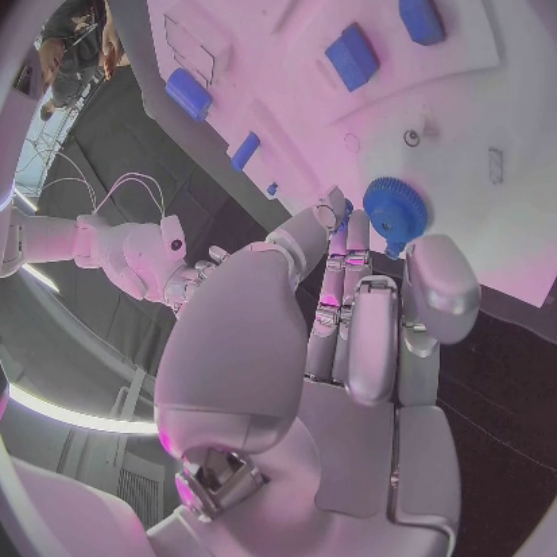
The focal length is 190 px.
1. Guess how far the blue gear at <397, 211> is from the lens. Report lengths in meters. No need to be exact.
0.11m
2. Guess how far pixel <293, 138> is from the lens. Report lengths in meters. No need to be exact.
0.16m
3. Depth of pixel <306, 92> from the viewer, in meters? No need to be exact.
0.11m
4. Can you estimate how far pixel <310, 77> is from the blue gear at <397, 211>, in meters? No need to be exact.
0.10m
5. Which one is more in the foreground, pixel <430, 174> or pixel <383, 165>?
pixel <430, 174>
6. So how far away from us is pixel <336, 180> in this picture, in meters? No need to be exact.
0.17m
7. How far back from the lens is pixel <413, 150>, in meters? No need to be exact.
0.09m
